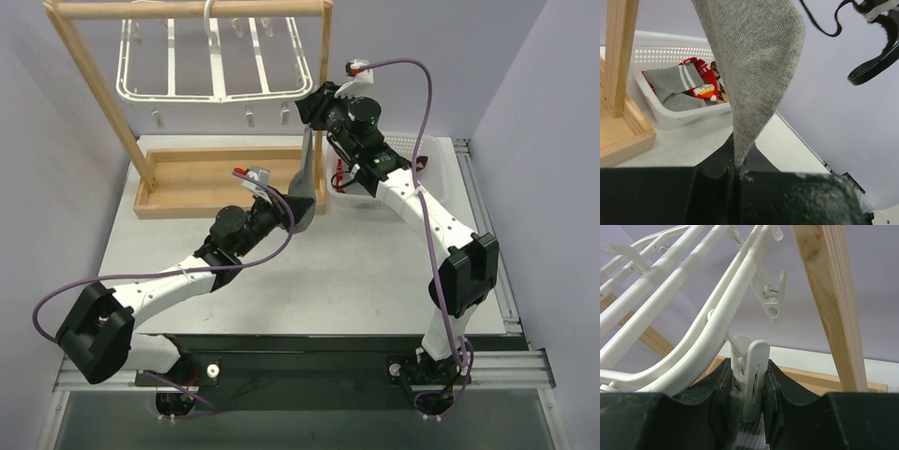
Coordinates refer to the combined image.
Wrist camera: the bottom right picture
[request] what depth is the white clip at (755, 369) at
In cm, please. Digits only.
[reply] 11.2
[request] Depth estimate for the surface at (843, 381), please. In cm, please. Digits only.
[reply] 19.8
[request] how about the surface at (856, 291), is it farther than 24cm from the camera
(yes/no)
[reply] Yes
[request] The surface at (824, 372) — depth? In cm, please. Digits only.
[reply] 54.0
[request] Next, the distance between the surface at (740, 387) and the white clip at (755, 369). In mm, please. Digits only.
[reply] 14
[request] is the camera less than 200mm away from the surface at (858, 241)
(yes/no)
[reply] No
